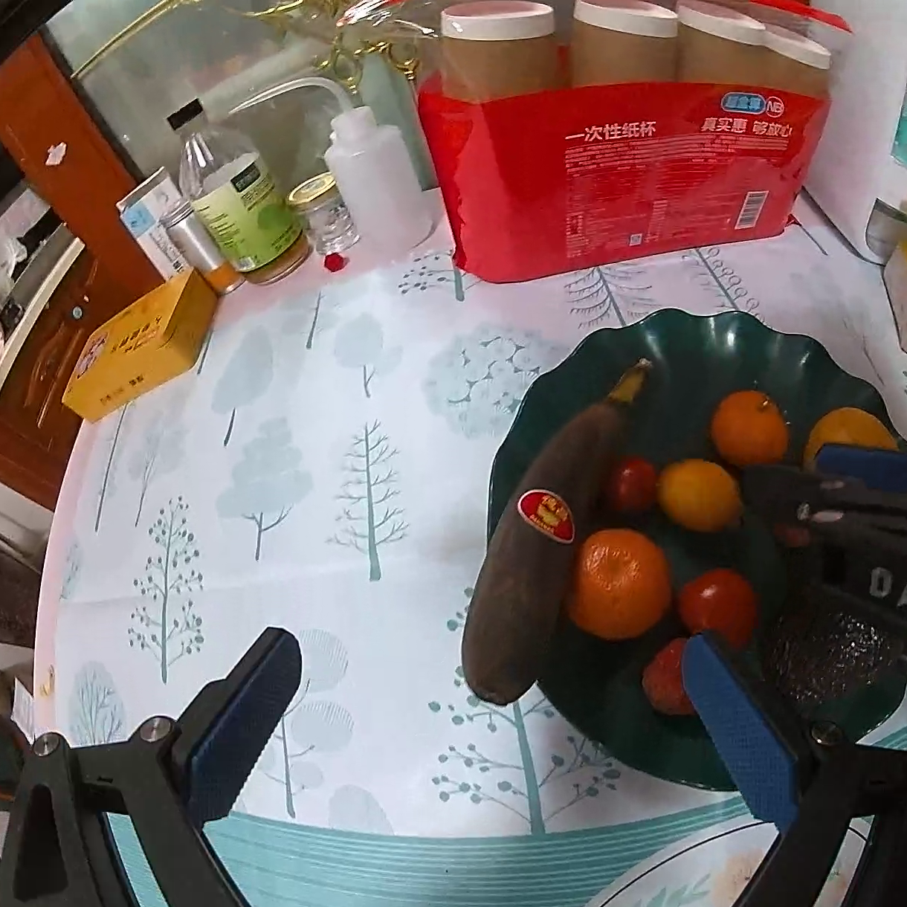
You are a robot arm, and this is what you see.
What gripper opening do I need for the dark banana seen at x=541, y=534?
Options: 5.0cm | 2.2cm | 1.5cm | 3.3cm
3.3cm
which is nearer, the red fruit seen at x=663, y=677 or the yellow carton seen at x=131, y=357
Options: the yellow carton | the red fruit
the red fruit
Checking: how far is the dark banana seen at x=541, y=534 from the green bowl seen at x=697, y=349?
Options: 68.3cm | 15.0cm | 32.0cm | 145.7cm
15.0cm
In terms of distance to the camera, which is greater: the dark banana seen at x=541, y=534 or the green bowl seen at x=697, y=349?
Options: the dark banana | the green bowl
the green bowl
